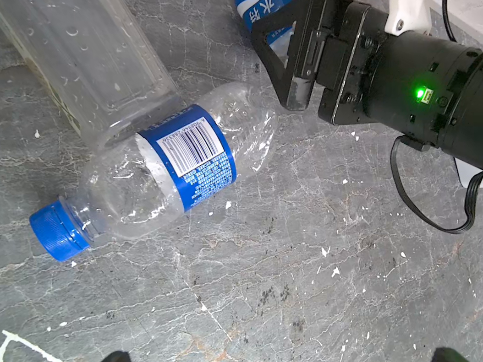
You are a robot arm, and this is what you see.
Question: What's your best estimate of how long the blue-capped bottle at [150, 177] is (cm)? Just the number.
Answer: 15.7

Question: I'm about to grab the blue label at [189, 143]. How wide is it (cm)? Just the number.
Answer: 4.0

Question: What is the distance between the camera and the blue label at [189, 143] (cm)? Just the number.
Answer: 18.7

